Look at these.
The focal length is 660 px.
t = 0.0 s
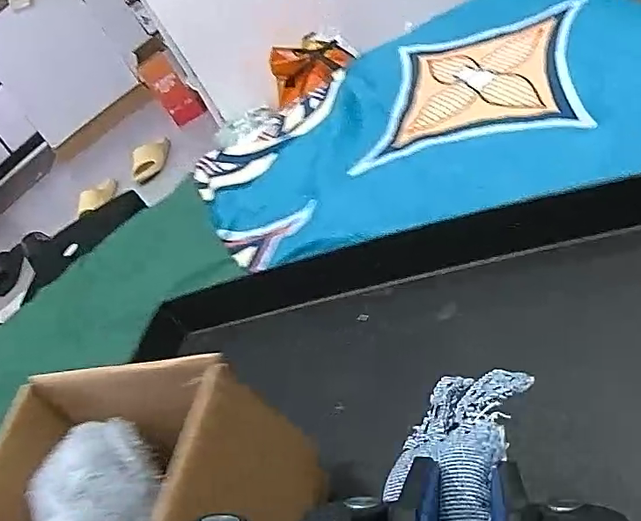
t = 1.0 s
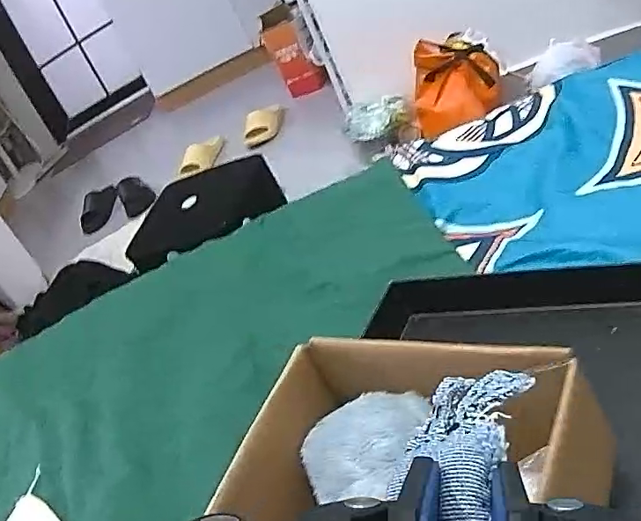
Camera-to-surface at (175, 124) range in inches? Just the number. 103.6
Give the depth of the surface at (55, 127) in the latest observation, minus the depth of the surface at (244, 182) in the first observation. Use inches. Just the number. 106.1
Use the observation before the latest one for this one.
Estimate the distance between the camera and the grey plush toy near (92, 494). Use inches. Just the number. 10.5
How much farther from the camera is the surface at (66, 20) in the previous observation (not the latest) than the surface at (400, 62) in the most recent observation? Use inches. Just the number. 33.9
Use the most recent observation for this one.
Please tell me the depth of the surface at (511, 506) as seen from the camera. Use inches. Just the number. 3.9
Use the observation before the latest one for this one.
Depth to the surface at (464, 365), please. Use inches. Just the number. 12.2
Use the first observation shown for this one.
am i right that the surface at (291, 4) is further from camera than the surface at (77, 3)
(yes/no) No.
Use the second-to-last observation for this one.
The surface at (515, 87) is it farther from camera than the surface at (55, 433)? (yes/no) Yes.
